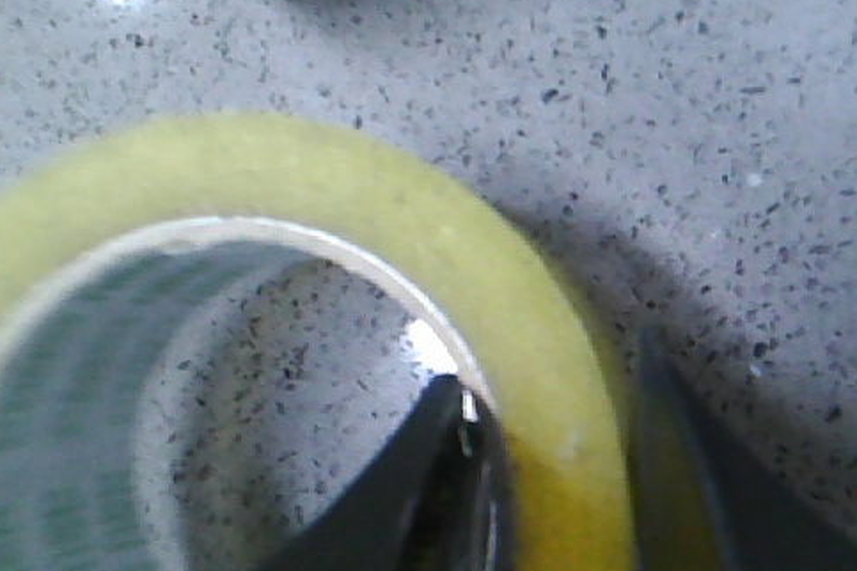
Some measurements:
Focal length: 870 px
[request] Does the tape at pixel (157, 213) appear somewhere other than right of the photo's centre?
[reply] Yes
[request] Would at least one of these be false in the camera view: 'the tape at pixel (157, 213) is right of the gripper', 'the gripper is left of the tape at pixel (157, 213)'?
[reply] Yes
